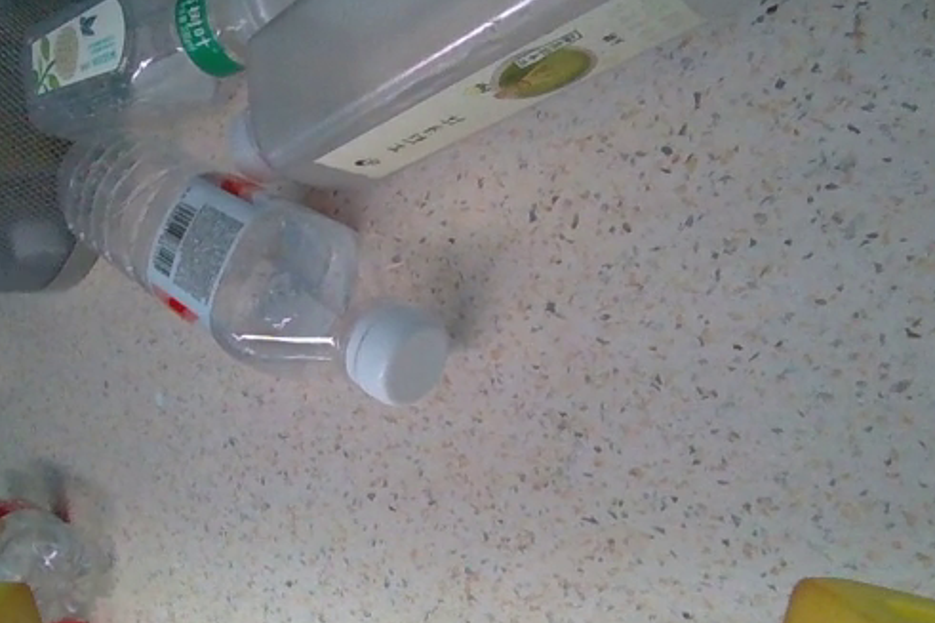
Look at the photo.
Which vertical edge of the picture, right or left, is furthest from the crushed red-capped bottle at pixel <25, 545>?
Right
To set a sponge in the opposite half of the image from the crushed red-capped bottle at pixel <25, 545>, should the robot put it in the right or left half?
Right
